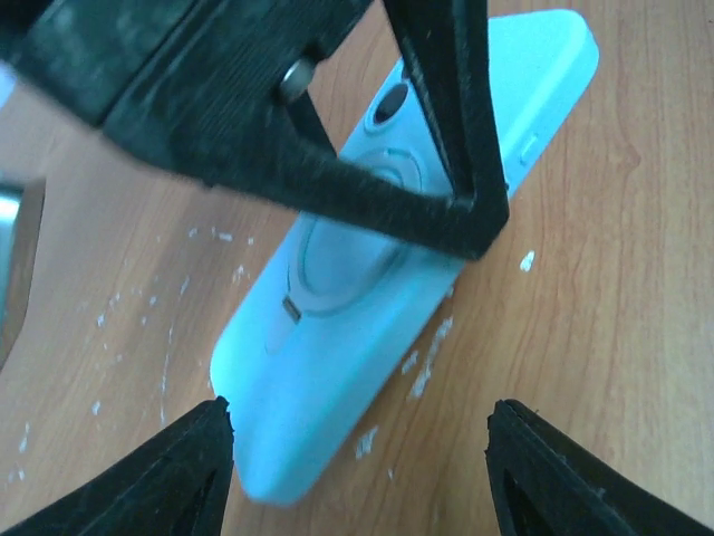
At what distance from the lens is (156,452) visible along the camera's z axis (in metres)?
0.07

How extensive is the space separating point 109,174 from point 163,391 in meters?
0.20

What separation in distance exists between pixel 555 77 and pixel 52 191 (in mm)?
406

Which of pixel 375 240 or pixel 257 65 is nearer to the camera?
pixel 257 65

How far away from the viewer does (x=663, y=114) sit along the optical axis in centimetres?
16.4

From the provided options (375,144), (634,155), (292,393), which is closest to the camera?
(292,393)

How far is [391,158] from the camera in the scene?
129 mm

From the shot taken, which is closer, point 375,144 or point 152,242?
point 375,144

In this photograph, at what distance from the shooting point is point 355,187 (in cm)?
7.1

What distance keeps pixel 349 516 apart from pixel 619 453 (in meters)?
0.09

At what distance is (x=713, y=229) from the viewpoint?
0.14 m

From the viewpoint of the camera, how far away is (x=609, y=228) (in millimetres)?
156

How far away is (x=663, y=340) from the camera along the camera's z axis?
135 mm

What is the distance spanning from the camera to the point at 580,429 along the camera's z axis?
135 mm

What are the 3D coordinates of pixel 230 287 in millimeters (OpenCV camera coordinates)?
(-64, 10, 228)

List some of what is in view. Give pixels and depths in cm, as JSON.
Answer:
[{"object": "case", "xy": [324, 380], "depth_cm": 11.1}]

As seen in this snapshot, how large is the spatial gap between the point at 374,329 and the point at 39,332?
287 mm

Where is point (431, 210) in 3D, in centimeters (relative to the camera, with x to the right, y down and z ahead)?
(1.5, -1.2, 8.6)
